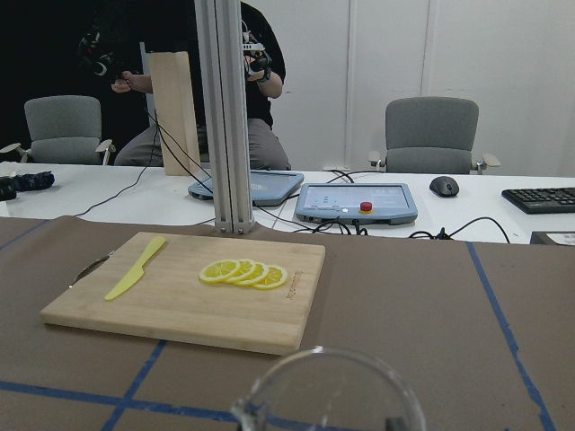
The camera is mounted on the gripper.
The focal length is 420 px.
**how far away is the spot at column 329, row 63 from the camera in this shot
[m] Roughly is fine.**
2.44m

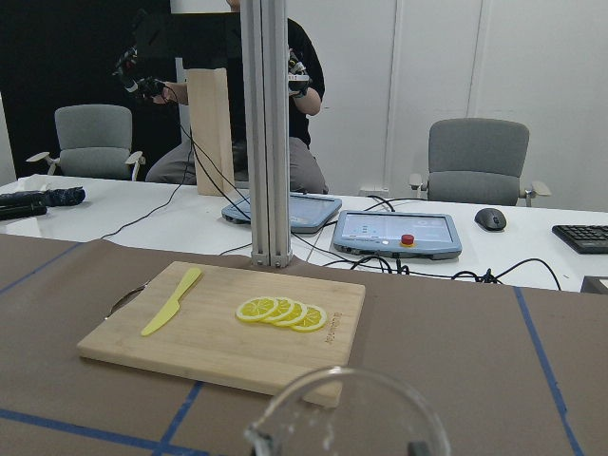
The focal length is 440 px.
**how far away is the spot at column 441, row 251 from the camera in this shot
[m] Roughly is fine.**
1.00m

